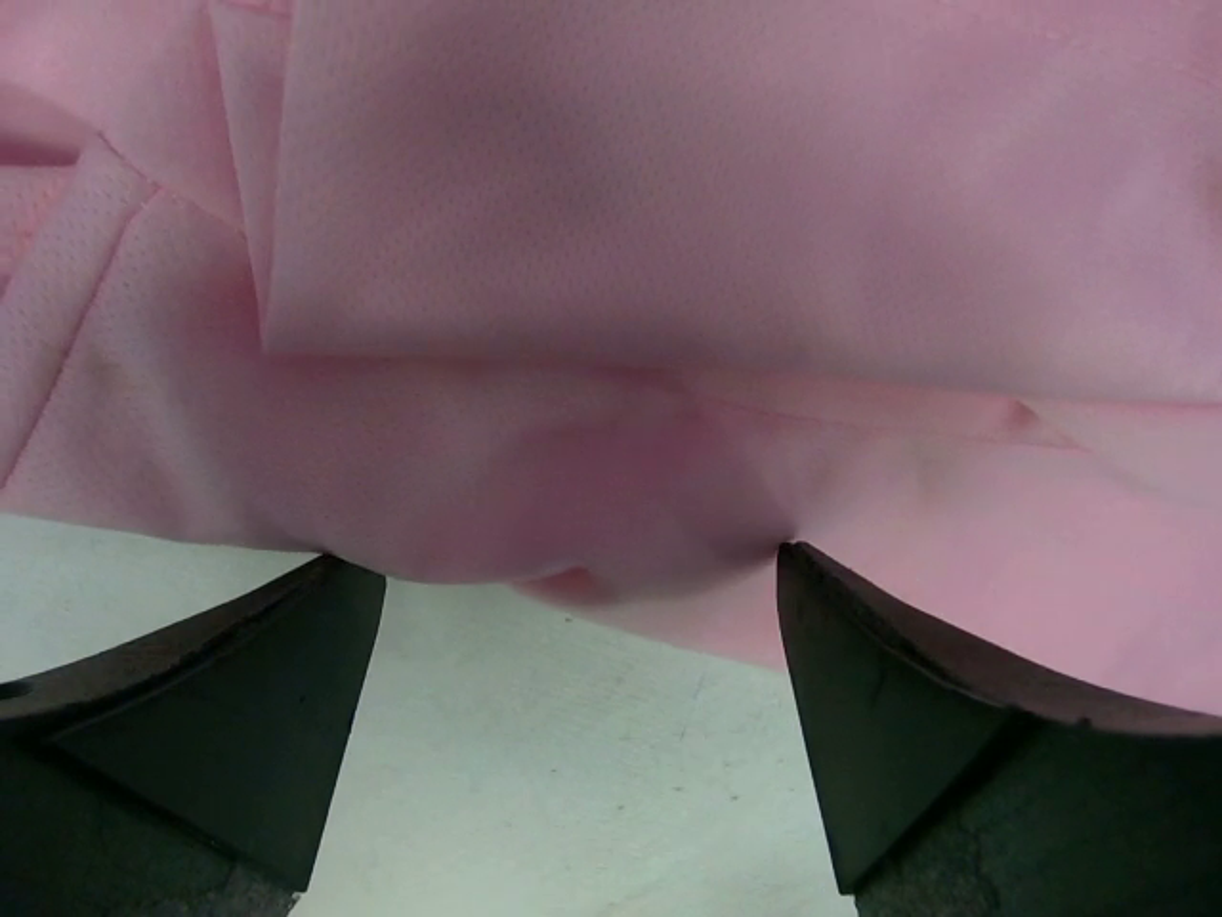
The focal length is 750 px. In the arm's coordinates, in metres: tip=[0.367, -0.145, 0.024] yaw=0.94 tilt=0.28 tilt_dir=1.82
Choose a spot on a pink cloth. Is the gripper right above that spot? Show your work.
Pink cloth: at (583, 300)
Where the gripper would land: (581, 553)
Gap right in the image ≈ 0.001 m
Gap up in the image ≈ 0.056 m
Image right, in the arm's axes = (cos(yaw), sin(yaw)) = (cos(0.94), sin(0.94)) = (0.590, 0.808)
Image up, in the arm's axes = (-sin(yaw), cos(yaw)) = (-0.808, 0.590)
Move = gap right × image right + gap up × image up = 0.001 × (0.590, 0.808) + 0.056 × (-0.808, 0.590) = (-0.045, 0.034) m
Target = tip + move = (0.367, -0.145) + (-0.045, 0.034) = (0.322, -0.111) m
Length of the move = √((-0.045)² + 0.034²) = 0.056 m
Lined up (within 0.02 m)? 0.056 ≥ 0.02, so no
